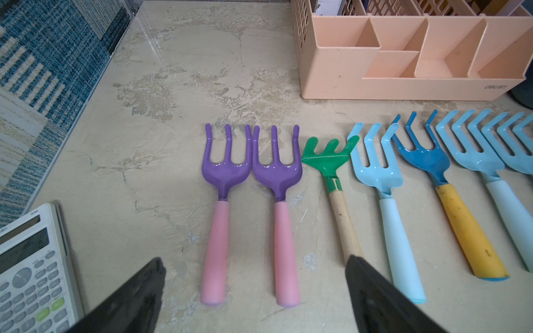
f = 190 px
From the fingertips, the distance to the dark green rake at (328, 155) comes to 21.3 cm.
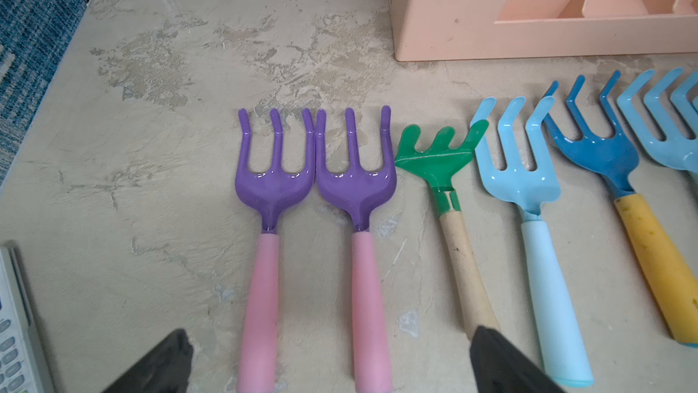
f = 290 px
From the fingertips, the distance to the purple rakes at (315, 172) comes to 18.1 cm.
